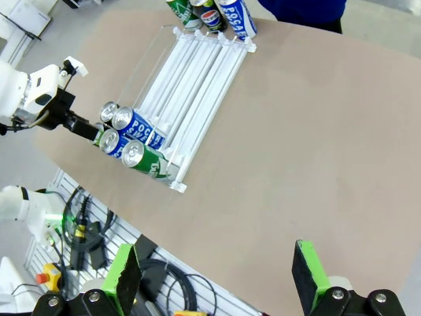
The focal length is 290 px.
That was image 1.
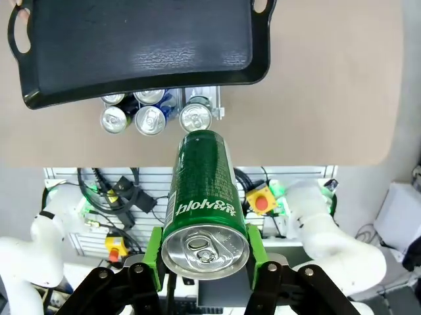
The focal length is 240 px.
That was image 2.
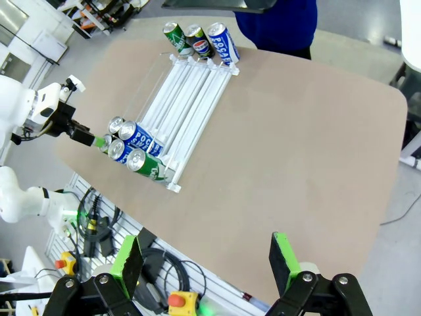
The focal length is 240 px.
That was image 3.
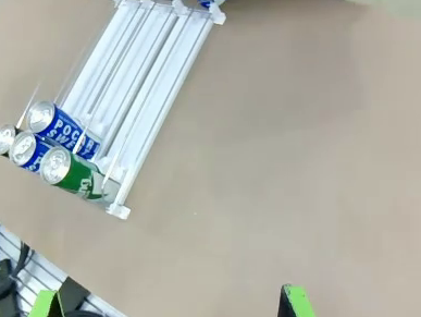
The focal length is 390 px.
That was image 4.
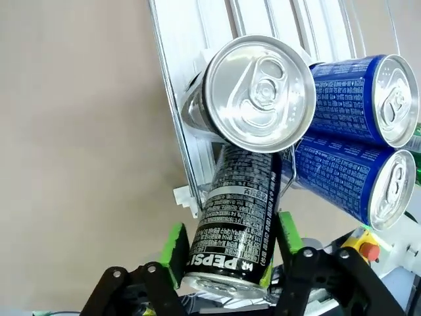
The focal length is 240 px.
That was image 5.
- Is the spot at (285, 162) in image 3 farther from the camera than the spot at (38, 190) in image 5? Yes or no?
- Yes
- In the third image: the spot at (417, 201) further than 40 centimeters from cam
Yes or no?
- Yes
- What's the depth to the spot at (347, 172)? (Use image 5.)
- 12.6 centimeters
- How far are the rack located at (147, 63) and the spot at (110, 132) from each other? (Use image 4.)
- 13.5 centimeters
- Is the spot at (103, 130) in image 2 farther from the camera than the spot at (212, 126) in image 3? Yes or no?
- No
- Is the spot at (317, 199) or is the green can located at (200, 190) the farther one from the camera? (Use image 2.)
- The spot at (317, 199)
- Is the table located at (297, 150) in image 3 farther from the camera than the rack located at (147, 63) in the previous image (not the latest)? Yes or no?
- No
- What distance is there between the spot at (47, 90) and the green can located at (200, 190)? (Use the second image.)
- 35.4 centimeters
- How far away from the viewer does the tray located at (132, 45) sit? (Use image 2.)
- 29.9 centimeters
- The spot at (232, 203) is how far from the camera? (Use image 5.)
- 13.2 centimeters
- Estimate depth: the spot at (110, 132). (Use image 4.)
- 64.7 centimeters
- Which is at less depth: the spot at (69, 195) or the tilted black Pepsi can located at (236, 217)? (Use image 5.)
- The tilted black Pepsi can located at (236, 217)
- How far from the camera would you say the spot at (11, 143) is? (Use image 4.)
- 52.7 centimeters
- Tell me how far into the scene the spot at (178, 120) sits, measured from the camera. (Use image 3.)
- 66.3 centimeters
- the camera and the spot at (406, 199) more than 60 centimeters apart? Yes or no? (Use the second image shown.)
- Yes
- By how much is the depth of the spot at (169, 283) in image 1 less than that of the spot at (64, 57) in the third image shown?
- 242.7 centimeters
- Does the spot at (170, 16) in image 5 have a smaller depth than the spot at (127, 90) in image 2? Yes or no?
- Yes
